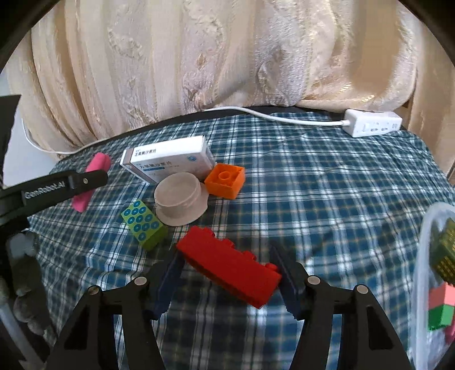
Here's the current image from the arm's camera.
If the image were flipped only top to bottom, which side of the white cap seen at 181,197 would the white power strip be on, left or right?
Right
If a box is put right beside the white power strip on its right-hand side in the picture, is it horizontally closer to the white cap seen at 181,197 than the white power strip is?
No
Which is safer from a crop that removes the top part of the photo, the white power strip or the white cap seen at 181,197?
The white cap
